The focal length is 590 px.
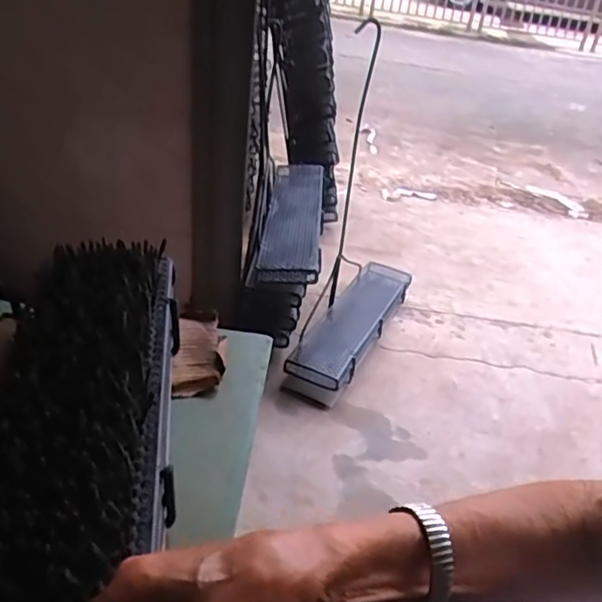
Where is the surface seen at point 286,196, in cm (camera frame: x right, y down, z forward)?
(-4.2, -30.2, 169.3)

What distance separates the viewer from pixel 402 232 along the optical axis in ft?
8.500

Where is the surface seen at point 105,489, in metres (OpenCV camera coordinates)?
(-0.130, 0.125, 0.390)

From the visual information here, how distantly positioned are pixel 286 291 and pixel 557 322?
100.2 centimetres

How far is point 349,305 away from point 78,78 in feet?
3.463

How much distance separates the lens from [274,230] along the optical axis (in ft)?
5.075

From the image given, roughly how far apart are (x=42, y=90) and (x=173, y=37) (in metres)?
0.443

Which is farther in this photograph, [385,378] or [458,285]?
[458,285]

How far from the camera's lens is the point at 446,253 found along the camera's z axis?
2366 mm

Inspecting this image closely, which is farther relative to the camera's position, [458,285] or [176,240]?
[458,285]

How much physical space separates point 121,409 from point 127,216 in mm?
1147

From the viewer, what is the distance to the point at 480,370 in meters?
1.664

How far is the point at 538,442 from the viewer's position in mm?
1486

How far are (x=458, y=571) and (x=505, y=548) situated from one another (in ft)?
0.113

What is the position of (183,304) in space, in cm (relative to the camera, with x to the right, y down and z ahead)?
(-31.2, 0.8, 155.8)

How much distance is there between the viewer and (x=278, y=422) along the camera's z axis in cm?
140.8

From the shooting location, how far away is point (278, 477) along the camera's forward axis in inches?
50.70

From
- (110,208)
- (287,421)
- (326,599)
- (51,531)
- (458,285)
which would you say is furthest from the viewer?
(458,285)

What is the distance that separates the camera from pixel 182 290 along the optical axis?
60.31 inches

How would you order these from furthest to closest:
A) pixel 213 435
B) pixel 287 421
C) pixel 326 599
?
1. pixel 287 421
2. pixel 213 435
3. pixel 326 599

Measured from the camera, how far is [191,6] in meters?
1.160

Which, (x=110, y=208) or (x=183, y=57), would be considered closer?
(x=183, y=57)

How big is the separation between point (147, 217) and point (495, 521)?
4.179 feet
